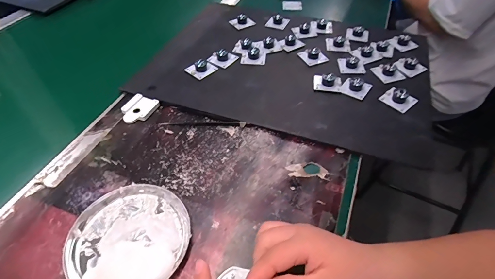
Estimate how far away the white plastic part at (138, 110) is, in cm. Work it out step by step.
Edge pixels: (127, 123), (154, 99)
True span ≈ 5.7 cm
Span in the image = √((154 - 127)² + (123 - 99)²) = 36 px
Focal length ≈ 300 px
Distance = focal length · true span / span in the image = 300 · 5.7 / 36 = 47.5 cm
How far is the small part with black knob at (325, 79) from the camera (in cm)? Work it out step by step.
Edge pixels: (313, 81), (341, 83)
True span ≈ 4.8 cm
Span in the image = √((341 - 313)² + (83 - 81)²) = 28 px
Distance = focal length · true span / span in the image = 300 · 4.8 / 28 = 51.4 cm
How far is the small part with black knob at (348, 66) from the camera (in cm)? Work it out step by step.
Edge pixels: (338, 65), (364, 65)
True span ≈ 4.6 cm
Span in the image = 364 - 338 = 26 px
Distance = focal length · true span / span in the image = 300 · 4.6 / 26 = 53.1 cm
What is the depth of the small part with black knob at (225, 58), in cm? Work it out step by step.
Edge pixels: (206, 60), (239, 57)
True span ≈ 6.0 cm
Span in the image = √((239 - 206)² + (60 - 57)²) = 33 px
Distance = focal length · true span / span in the image = 300 · 6.0 / 33 = 54.5 cm
